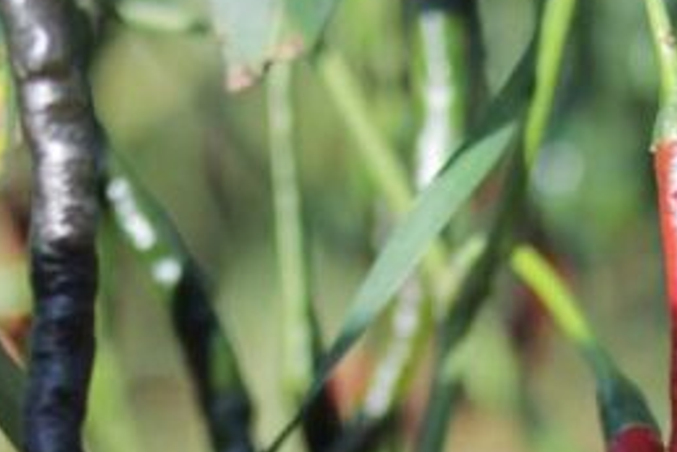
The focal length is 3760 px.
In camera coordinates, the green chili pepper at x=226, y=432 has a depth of sixty centimetres.
